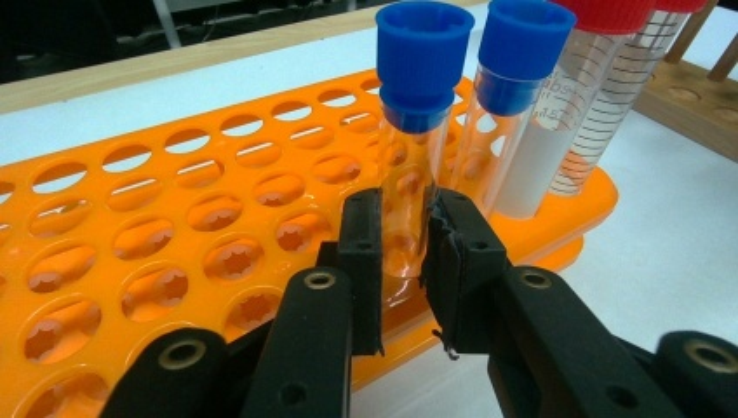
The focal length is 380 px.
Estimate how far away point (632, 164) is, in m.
0.220
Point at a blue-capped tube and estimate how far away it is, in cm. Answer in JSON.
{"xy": [530, 25], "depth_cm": 6.7}
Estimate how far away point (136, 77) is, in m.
0.326
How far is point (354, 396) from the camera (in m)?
0.132
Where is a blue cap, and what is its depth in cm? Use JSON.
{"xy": [437, 20], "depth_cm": 6.1}
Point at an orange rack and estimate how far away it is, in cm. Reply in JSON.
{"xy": [167, 220], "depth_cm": 12.4}
